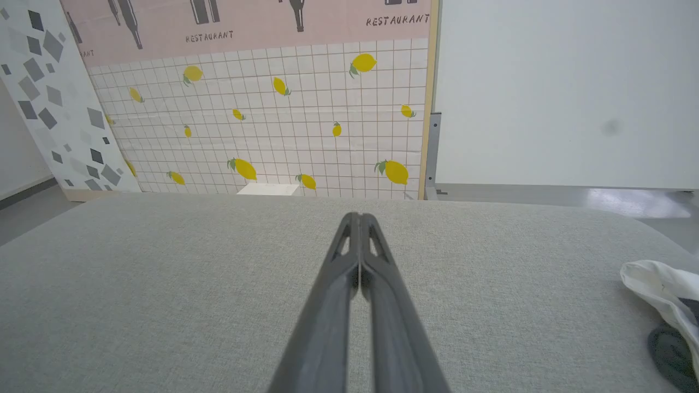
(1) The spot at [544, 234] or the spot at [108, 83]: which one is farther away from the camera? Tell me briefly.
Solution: My answer is the spot at [108, 83].
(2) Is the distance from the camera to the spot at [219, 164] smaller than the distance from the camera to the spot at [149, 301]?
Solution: no
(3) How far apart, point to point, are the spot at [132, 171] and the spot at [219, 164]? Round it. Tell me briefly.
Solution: Around 0.47 m.
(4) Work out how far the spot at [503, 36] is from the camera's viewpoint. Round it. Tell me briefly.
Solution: 0.84 m from the camera.
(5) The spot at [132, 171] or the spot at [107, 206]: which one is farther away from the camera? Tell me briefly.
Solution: Probably the spot at [132, 171].
